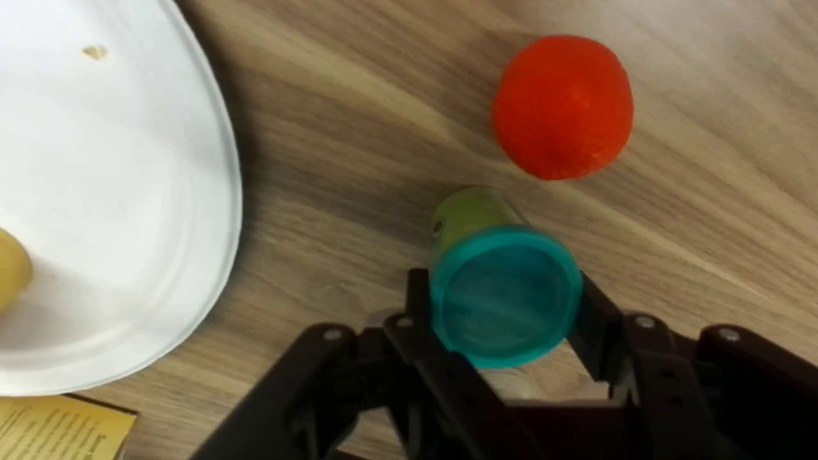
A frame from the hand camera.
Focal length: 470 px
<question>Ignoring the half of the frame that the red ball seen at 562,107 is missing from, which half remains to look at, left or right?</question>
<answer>right</answer>
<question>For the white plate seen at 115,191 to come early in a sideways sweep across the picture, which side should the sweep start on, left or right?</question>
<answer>left</answer>
